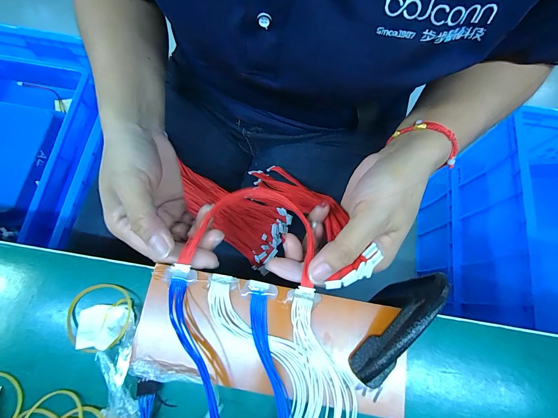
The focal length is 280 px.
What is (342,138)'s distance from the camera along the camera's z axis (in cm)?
35.9

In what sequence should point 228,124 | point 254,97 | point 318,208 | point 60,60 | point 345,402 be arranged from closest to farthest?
point 345,402
point 318,208
point 254,97
point 228,124
point 60,60

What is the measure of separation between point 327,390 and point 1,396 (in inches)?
8.89

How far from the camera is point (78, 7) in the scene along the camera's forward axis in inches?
12.29

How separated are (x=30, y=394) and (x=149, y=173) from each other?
17.5cm

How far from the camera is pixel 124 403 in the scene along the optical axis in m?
0.191

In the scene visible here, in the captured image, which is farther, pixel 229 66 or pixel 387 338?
pixel 229 66

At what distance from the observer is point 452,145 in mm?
240

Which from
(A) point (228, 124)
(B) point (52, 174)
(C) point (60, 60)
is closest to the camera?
(A) point (228, 124)

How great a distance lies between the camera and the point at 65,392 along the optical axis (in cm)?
20.0

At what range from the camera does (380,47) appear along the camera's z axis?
212mm

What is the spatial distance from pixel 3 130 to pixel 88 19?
2.082 ft

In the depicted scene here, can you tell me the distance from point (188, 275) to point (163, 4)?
0.221 metres

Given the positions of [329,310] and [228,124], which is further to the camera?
[228,124]

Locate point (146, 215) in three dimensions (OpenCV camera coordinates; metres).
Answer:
(-0.095, 0.005, 0.205)

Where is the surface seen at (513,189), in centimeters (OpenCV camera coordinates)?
(49.9, -4.1, 60.5)

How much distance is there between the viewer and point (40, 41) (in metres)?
0.664

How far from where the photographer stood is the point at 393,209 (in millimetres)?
201

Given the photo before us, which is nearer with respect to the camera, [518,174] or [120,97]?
[120,97]

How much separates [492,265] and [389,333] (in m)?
0.590

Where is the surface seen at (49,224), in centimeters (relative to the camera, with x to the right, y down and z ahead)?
(-48.8, 3.2, 60.6)

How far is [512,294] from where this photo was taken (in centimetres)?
56.5

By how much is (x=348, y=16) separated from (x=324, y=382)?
0.256 meters
